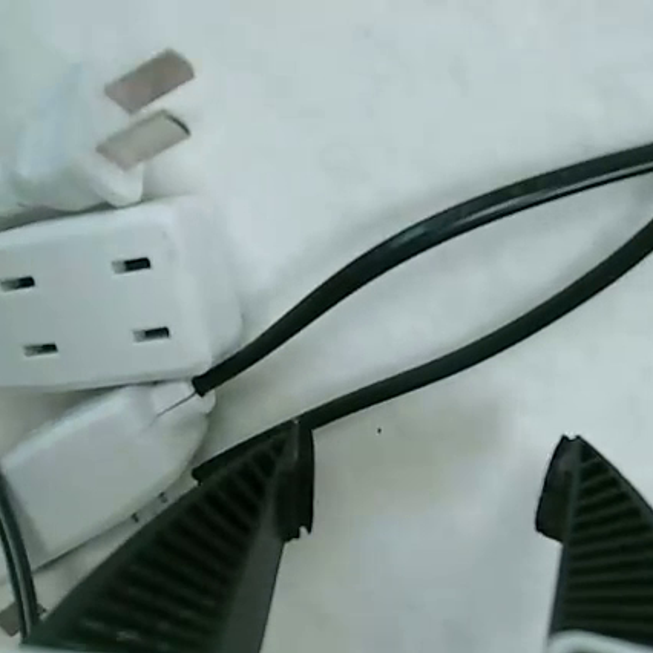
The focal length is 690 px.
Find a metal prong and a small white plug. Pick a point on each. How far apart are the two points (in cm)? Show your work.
Metal prong: pixel (167, 69), depth ~ 12.8 cm
Small white plug: pixel (78, 157), depth ~ 12.7 cm
Gap in the image plane ~ 2.3 cm
Depth gap = 12.8 - 12.7 = 0.1 cm
Total distance = sqrt(gap in the image plane**2 + depth gap**2) = sqrt(2.3**2 + 0.1**2) = 2.3 cm
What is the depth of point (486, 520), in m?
0.151
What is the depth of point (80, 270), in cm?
12.8
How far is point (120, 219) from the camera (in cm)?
12.5
